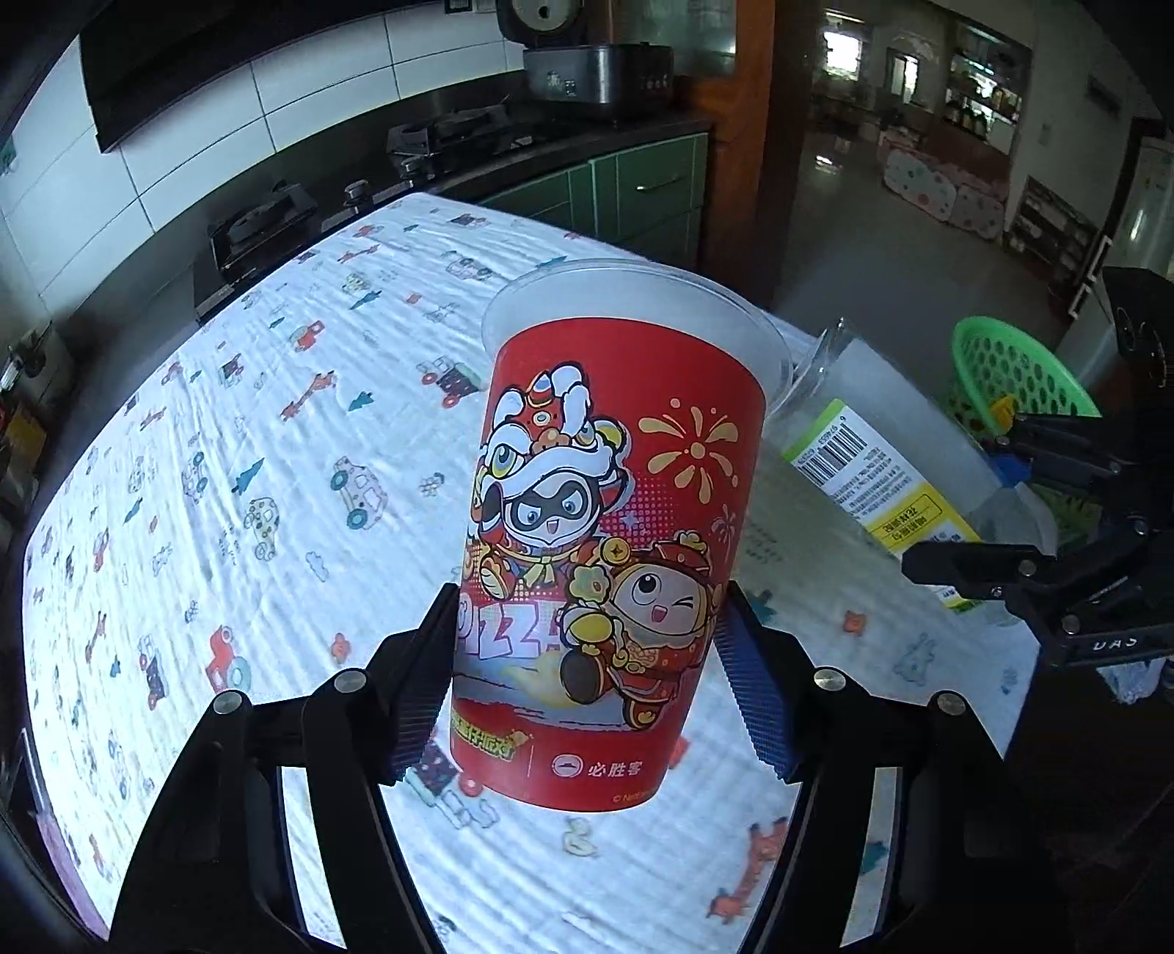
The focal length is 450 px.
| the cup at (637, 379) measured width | 6 cm |
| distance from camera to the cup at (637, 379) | 9 cm |
